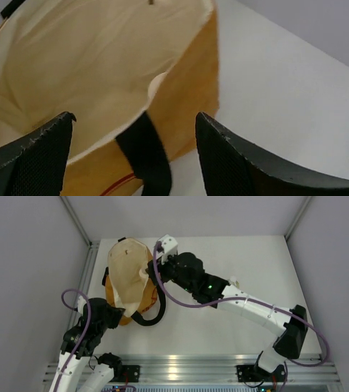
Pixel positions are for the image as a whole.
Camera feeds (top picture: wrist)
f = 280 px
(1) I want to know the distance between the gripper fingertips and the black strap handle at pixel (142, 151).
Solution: about 9 centimeters
